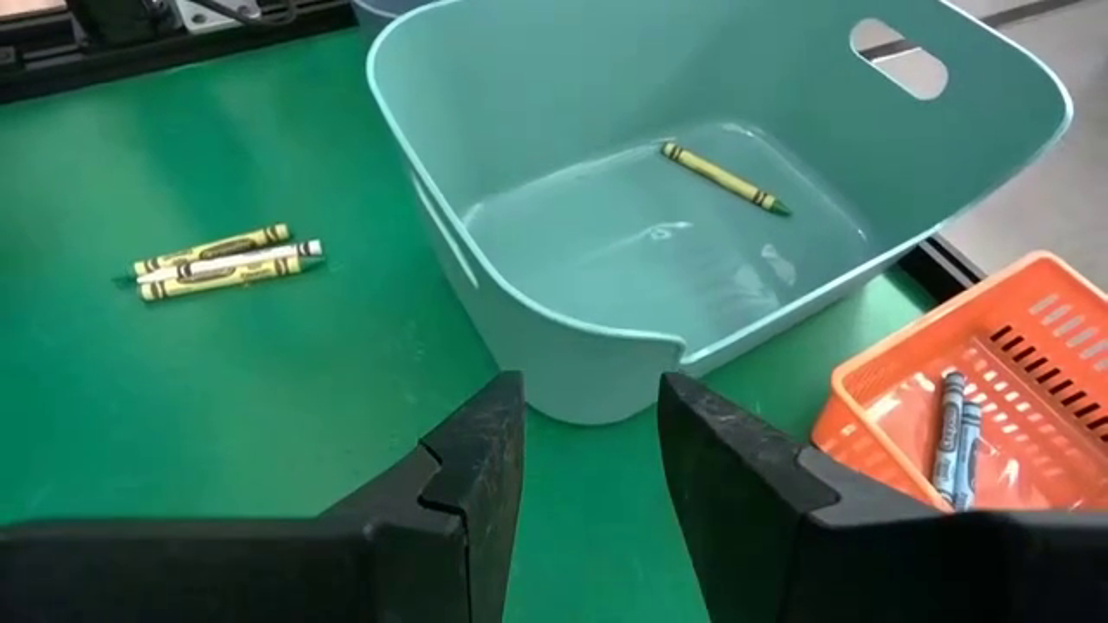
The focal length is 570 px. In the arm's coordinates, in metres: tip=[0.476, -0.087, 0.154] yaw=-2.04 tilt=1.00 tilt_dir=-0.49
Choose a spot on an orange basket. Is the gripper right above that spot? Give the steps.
Orange basket: pixel (1017, 331)
Going straight down, the gripper lands at: (567, 570)
Gap right in the image ≈ 0.236 m
Gap up in the image ≈ 0.112 m
Image right, in the arm's axes = (cos(yaw), sin(yaw)) = (cos(-2.04), sin(-2.04)) = (-0.452, -0.892)
Image up, in the arm's axes = (-sin(yaw), cos(yaw)) = (0.892, -0.452)
Move = gap right × image right + gap up × image up = 0.236 × (-0.452, -0.892) + 0.112 × (0.892, -0.452) = (-0.007, -0.261) m
New position = tip + move = (0.476, -0.087) + (-0.007, -0.261) = (0.469, -0.348) m
Distance to move = √((-0.007)² + (-0.261)²) = 0.261 m
Lined up (within 0.02 m)? 0.261 ≥ 0.02, so no
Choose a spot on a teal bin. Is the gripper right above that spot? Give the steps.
Teal bin: pixel (629, 276)
Going straight down, the gripper lands at: (567, 570)
Gap right in the image ≈ 0.037 m
Gap up in the image ≈ 0.151 m
Image right, in the arm's axes = (cos(yaw), sin(yaw)) = (cos(-2.04), sin(-2.04)) = (-0.452, -0.892)
Image up, in the arm's axes = (-sin(yaw), cos(yaw)) = (0.892, -0.452)
Move = gap right × image right + gap up × image up = 0.037 × (-0.452, -0.892) + 0.151 × (0.892, -0.452) = (0.118, -0.101) m
New position = tip + move = (0.476, -0.087) + (0.118, -0.101) = (0.594, -0.188) m
Distance to move = √(0.118² + (-0.101)²) = 0.155 m
Lined up (within 0.02 m)? 0.155 ≥ 0.02, so no
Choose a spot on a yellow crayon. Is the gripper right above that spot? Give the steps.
Yellow crayon: pixel (679, 154)
Going straight down, the gripper lands at: (567, 570)
Gap right in the image ≈ 0.077 m
Gap up in the image ≈ 0.246 m
Image right, in the arm's axes = (cos(yaw), sin(yaw)) = (cos(-2.04), sin(-2.04)) = (-0.452, -0.892)
Image up, in the arm's axes = (-sin(yaw), cos(yaw)) = (0.892, -0.452)
Move = gap right × image right + gap up × image up = 0.077 × (-0.452, -0.892) + 0.246 × (0.892, -0.452) = (0.185, -0.180) m
New position = tip + move = (0.476, -0.087) + (0.185, -0.180) = (0.661, -0.267) m
Distance to move = √(0.185² + (-0.180)²) = 0.258 m
Lined up (within 0.02 m)? 0.258 ≥ 0.02, so no
